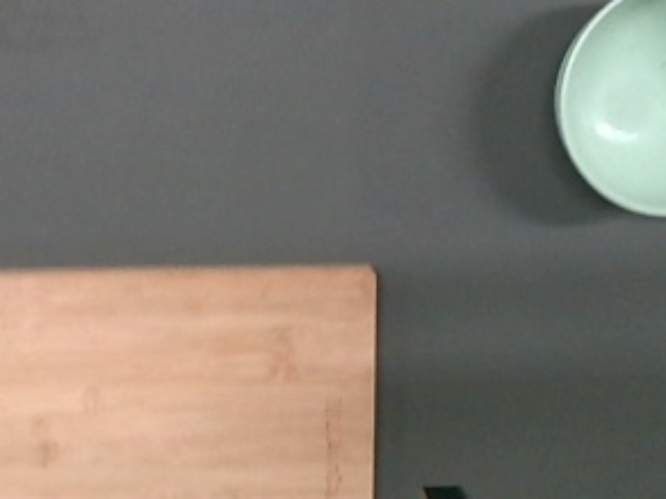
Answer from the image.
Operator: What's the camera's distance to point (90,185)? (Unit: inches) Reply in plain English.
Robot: Point (90,185) is at a depth of 21.3 in.
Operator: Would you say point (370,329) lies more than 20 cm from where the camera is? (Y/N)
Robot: Y
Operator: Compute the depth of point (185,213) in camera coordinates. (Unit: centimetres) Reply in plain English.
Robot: Seen from the camera, point (185,213) lies at a depth of 55.3 cm.
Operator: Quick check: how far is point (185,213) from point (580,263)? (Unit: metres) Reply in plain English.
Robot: The distance from point (185,213) to point (580,263) is 0.255 m.
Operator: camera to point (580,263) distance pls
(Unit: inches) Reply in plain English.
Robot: Relative to the camera, point (580,263) sits at a depth of 23.3 in.
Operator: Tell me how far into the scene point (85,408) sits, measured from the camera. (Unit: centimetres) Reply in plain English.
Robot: From where the picture was taken, point (85,408) is about 56.0 cm away.
